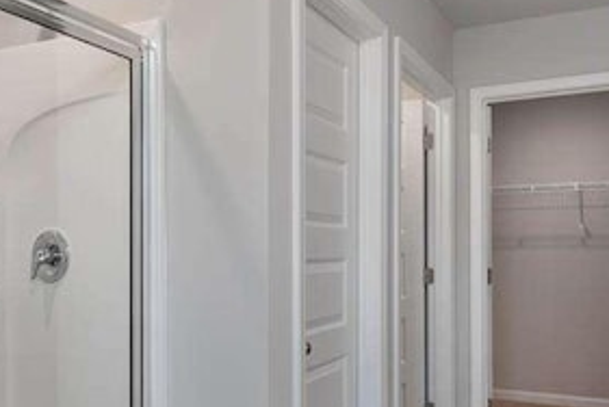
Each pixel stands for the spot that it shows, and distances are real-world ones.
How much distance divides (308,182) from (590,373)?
11.4 ft

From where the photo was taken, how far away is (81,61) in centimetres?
196

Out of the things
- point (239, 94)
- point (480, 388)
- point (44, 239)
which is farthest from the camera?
point (480, 388)

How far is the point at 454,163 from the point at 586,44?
2.86ft

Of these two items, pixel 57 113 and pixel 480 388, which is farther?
pixel 480 388

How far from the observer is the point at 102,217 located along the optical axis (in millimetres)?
1940

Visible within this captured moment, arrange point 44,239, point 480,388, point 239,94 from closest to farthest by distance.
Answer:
1. point 239,94
2. point 44,239
3. point 480,388

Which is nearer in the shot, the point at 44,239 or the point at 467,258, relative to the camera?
the point at 44,239

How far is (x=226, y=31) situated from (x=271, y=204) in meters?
0.50

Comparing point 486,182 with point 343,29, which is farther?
point 486,182

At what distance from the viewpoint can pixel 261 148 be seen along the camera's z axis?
1705mm

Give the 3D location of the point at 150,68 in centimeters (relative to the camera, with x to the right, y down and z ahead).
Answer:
(-45, -39, 188)

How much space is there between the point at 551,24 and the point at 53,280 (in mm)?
2673

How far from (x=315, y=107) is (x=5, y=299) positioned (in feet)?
3.97

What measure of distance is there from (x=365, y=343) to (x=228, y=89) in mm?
1099

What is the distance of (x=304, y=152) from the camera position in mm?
1906

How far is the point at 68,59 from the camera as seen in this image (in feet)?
6.52

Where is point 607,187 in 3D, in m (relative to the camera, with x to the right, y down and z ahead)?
(2.20, -0.11, 4.44)

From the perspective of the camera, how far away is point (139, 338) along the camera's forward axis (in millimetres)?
1835

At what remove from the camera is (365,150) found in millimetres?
2372

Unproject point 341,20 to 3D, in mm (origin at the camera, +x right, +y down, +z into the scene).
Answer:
(135, -635, 2249)

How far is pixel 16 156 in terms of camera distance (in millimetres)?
2115

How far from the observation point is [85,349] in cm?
197
